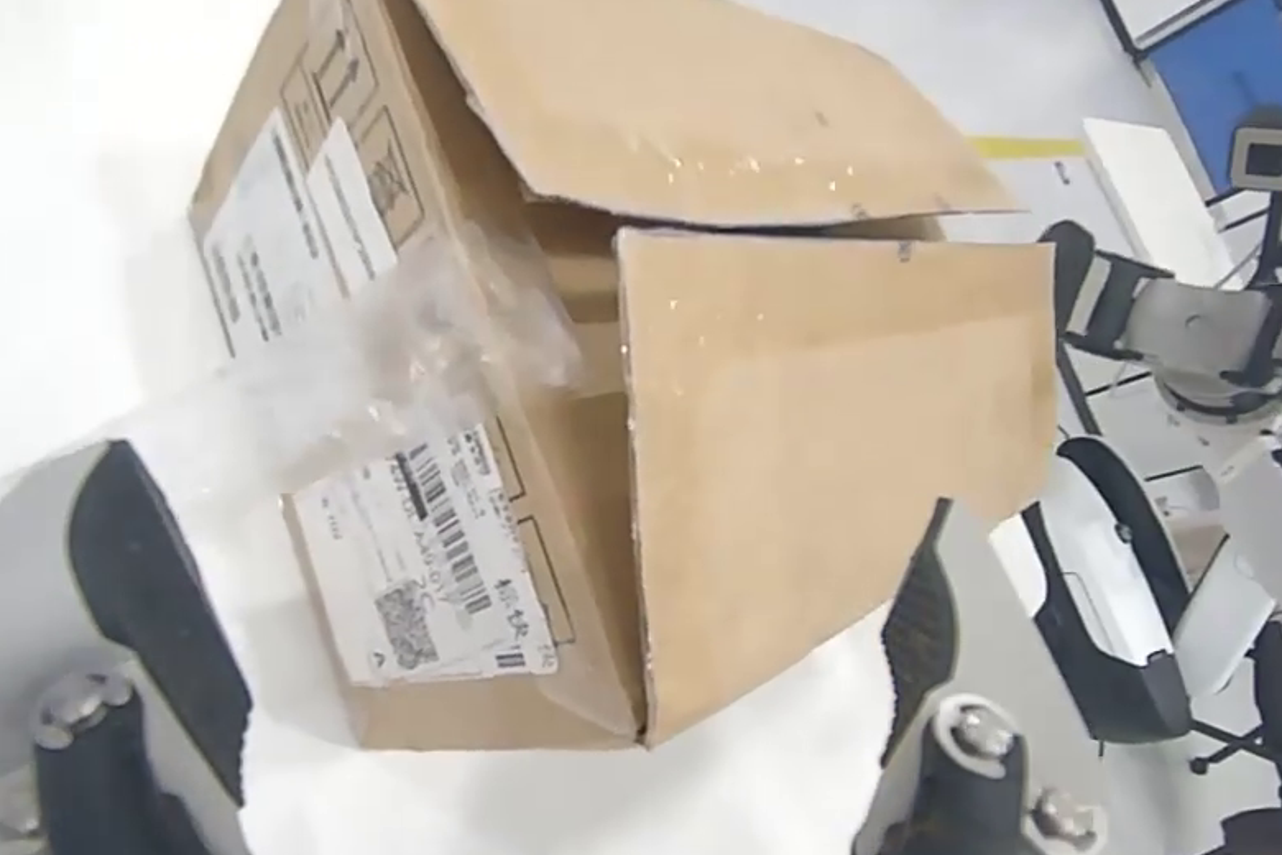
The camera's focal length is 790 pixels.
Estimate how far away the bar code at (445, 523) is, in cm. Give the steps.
True span ≈ 5.0 cm
Endpoints: (414, 446), (482, 613)
Apparent span = √((482 - 414)² + (613 - 446)²) = 180 px
Distance = focal length × true span / apparent span = 790 × 5.0 / 180 = 21.9 cm
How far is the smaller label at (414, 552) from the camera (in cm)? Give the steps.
True span ≈ 6.9 cm
Endpoints: (384, 458), (456, 678)
Apparent span = √((456 - 384)² + (678 - 458)²) = 231 px
Distance = focal length × true span / apparent span = 790 × 6.9 / 231 = 23.6 cm
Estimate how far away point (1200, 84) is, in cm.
521.8
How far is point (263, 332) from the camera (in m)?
0.29
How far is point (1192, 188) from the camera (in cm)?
184.1
